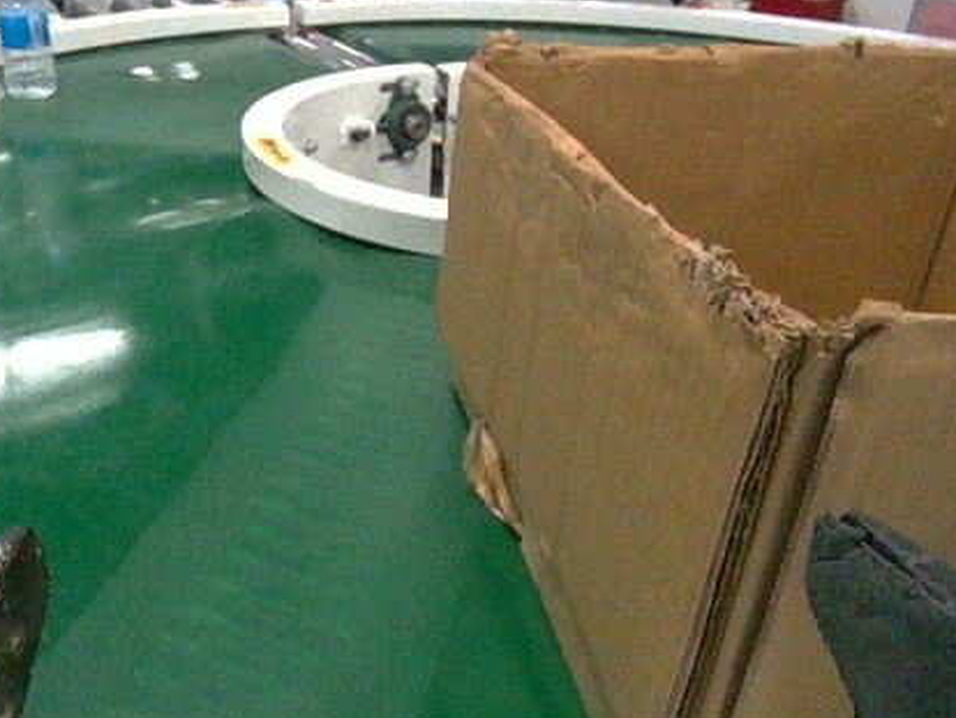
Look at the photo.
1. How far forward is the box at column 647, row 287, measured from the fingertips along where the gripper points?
0.170m
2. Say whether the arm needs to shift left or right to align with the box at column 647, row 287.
right
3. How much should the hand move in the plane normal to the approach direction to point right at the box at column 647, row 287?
right: 0.077m; down: 0.053m
